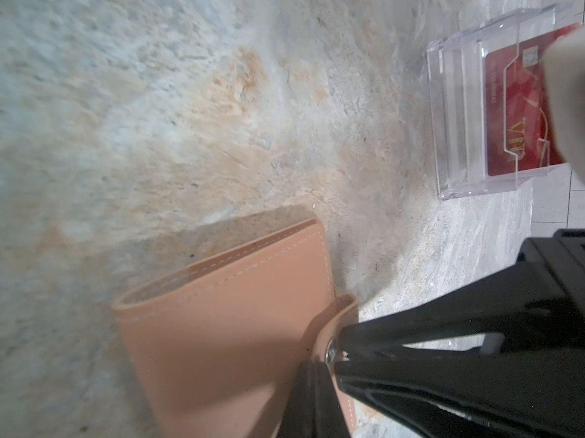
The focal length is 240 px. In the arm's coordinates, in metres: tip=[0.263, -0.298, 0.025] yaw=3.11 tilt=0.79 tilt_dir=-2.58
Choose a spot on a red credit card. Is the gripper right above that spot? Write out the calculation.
Red credit card: pixel (518, 113)
Going straight down, the gripper lands at: (296, 361)
Gap right in the picture ≈ 0.161 m
Gap up in the picture ≈ 0.122 m
Picture right, in the arm's axes = (cos(yaw), sin(yaw)) = (cos(3.11), sin(3.11)) = (-1.000, 0.032)
Picture up, in the arm's axes = (-sin(yaw), cos(yaw)) = (-0.032, -1.000)
Move = gap right · picture right + gap up · picture up = 0.161 · (-1.000, 0.032) + 0.122 · (-0.032, -1.000) = (-0.165, -0.117) m
New position = tip + move = (0.263, -0.298) + (-0.165, -0.117) = (0.098, -0.415) m
Distance to move = √((-0.165)² + (-0.117)²) = 0.202 m
Lined up (within 0.02 m)? 0.202 ≥ 0.02, so no
